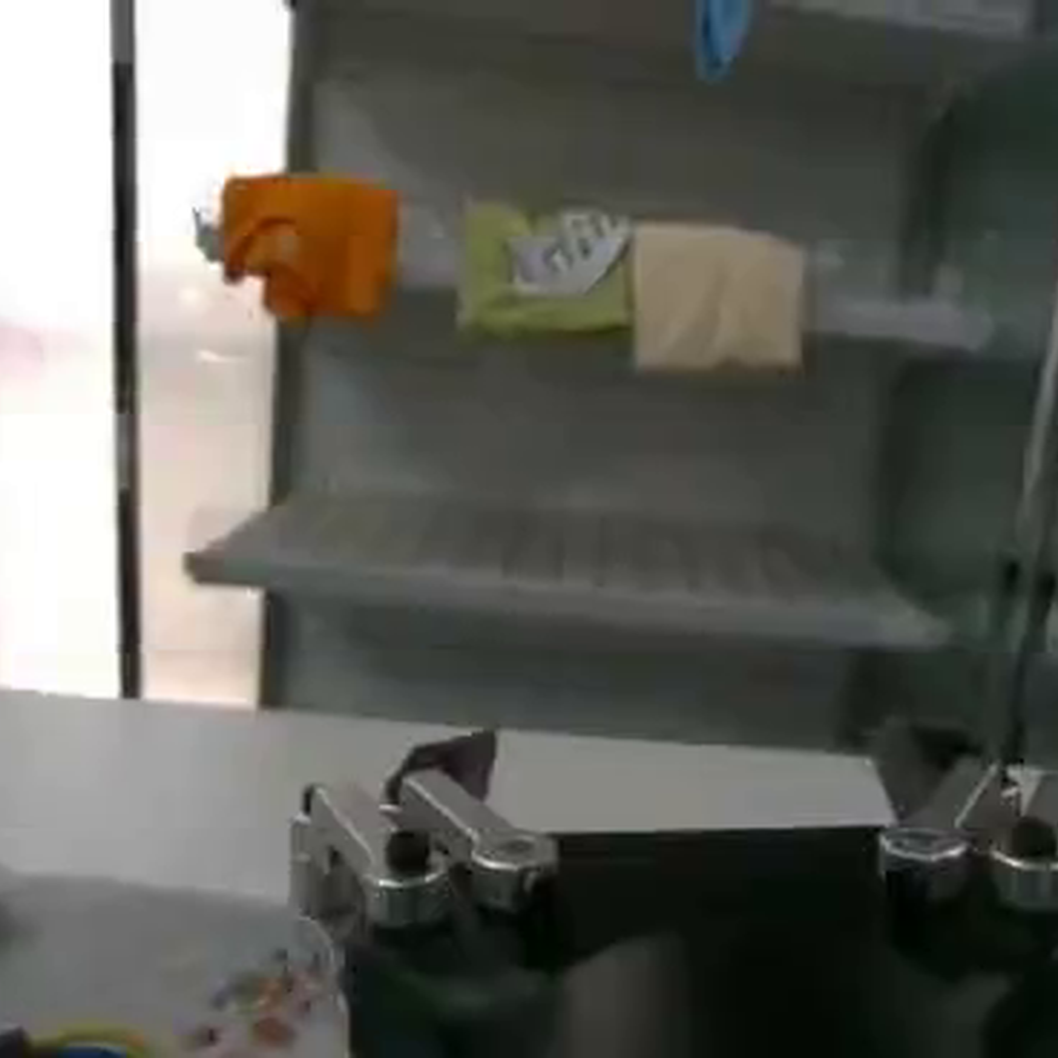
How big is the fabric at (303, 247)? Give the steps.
Actual size ≈ 18.5 cm
Opposite edges: (222, 247), (395, 247)
Apparent size = 395 - 222 = 173 px
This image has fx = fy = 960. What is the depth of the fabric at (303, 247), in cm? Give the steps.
Depth = focal length * actual size / apparent size = 960 * 18.5 / 173 = 102.7 cm
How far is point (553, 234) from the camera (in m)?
1.048
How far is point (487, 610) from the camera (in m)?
1.110
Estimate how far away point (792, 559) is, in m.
1.360
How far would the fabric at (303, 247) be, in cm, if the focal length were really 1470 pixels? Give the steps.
Depth = focal length * actual size / apparent size = 1470 * 18.5 / 173 = 157.2 cm
